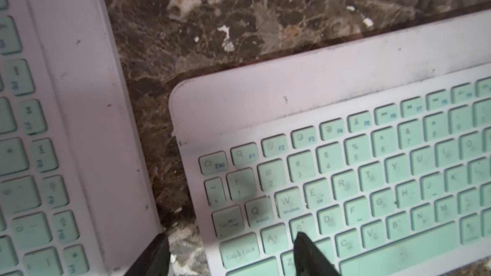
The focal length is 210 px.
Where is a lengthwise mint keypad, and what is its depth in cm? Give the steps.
Position in the image: (398, 175)
Edges: (363, 110), (406, 267)
Size in the image = √((406 − 363)² + (267 − 110)²) = 163 px
Physical size ≈ 10.1 cm
Depth = focal length × physical size ÷ size in the image = 210 × 10.1 ÷ 163 = 13.0 cm
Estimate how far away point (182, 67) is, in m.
0.107
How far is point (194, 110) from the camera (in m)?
0.105
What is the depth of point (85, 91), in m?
0.096
